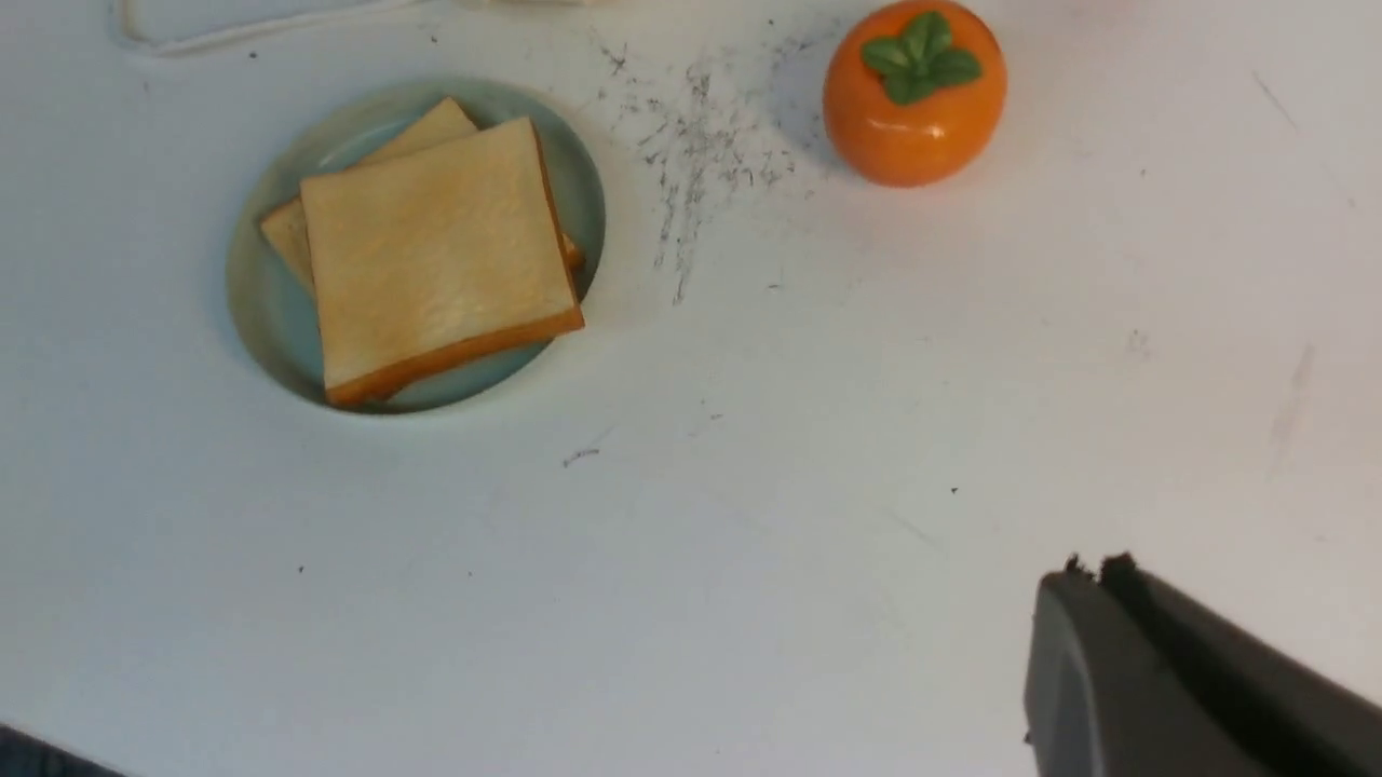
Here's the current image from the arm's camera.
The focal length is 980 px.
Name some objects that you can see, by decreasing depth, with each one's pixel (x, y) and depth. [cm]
bread slice: [284, 228]; 48.2 cm
green plate: [273, 317]; 47.8 cm
bread slice: [439, 258]; 45.0 cm
orange persimmon: [916, 91]; 43.0 cm

